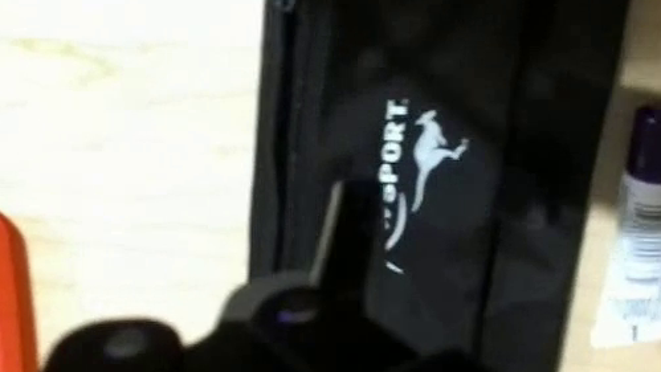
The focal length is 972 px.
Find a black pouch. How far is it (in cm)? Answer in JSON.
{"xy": [436, 68], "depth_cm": 27.6}
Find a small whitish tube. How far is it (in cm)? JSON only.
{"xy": [643, 239], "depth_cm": 29.2}
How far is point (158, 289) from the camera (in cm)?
33.2
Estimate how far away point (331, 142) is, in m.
0.280
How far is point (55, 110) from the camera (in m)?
0.311
